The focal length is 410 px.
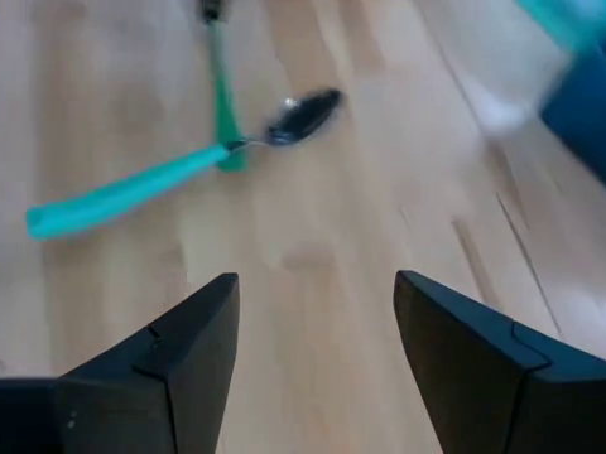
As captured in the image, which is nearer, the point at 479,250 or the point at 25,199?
the point at 25,199

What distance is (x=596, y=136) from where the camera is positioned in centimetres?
31.0

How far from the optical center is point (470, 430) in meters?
0.074

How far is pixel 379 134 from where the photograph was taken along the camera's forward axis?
0.986ft

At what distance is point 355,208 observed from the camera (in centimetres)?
27.3

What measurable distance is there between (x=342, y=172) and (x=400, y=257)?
0.069 meters

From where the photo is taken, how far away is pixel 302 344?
0.764 ft

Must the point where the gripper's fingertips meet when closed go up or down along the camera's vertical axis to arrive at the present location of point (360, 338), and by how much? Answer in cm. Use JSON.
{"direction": "down", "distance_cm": 4.7}

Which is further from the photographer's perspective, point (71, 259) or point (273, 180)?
point (273, 180)

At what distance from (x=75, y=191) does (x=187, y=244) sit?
0.245 feet

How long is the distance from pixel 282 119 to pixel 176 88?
0.076 meters

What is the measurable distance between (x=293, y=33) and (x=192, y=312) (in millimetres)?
296

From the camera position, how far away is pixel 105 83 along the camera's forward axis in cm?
27.1

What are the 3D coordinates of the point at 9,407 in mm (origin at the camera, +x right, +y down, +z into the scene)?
(-25, 15, 33)

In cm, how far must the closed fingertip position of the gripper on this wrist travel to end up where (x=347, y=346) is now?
13.9

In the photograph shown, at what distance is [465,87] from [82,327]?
32.3 cm

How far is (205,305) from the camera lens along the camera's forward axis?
83mm

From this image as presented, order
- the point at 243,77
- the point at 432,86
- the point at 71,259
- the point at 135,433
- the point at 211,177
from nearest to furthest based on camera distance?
1. the point at 135,433
2. the point at 71,259
3. the point at 211,177
4. the point at 243,77
5. the point at 432,86

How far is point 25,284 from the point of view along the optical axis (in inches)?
8.46

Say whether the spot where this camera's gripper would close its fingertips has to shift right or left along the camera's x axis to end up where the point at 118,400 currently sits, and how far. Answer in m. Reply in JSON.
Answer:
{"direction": "left", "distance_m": 0.027}

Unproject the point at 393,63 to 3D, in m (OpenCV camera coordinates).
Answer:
(0.072, -0.131, 0.331)

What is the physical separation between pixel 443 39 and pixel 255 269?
10.29 inches

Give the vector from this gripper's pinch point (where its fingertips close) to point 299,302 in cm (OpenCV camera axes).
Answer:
(-0.9, 2.6, 13.3)

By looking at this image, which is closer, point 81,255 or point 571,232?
point 81,255

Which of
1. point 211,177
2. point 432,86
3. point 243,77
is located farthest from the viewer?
point 432,86

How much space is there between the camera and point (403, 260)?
26.6 centimetres

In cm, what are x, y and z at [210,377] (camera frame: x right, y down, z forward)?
(-1.8, 2.9, 7.8)
